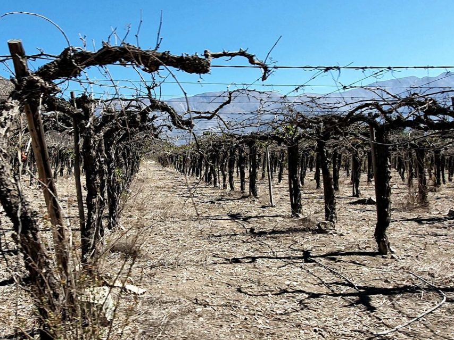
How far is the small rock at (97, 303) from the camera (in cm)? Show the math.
Opposite edges: (103, 286), (103, 324)
True size ≈ 27.4 cm
Size in pixels = 324 − 286 = 38 px
Focal length ≈ 410 px
Distance = focal length × true size / size in pixels = 410 × 27.4 / 38 = 295.6 cm
